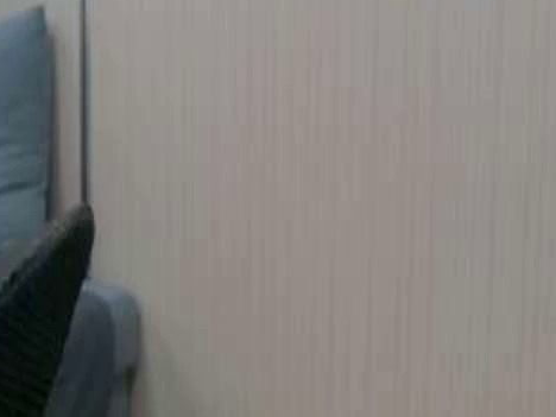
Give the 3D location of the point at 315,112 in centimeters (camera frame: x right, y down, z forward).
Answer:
(6.2, -11.5, 93.5)

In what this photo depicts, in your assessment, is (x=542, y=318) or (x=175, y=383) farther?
(x=175, y=383)

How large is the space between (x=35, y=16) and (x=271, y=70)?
19.09 inches

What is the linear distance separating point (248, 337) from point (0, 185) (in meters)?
0.481

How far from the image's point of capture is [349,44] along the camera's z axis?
2.964ft

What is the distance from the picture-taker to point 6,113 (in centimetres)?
107.0

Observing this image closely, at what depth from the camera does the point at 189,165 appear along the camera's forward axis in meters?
1.033

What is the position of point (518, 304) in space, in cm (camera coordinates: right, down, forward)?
(35.3, 10.6, 83.7)

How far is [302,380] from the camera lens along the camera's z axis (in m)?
0.981

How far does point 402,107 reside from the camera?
0.880 metres

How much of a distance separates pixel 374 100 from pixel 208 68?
294mm

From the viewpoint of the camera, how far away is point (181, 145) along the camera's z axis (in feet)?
3.398

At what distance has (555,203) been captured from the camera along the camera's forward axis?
0.806 m

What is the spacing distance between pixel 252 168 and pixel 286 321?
7.98 inches

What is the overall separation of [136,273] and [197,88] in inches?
11.38

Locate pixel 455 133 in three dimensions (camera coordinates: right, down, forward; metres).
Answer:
(0.264, -0.083, 0.852)

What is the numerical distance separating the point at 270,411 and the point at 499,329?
39.7cm

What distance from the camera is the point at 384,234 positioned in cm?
90.7

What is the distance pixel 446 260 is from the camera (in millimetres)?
873
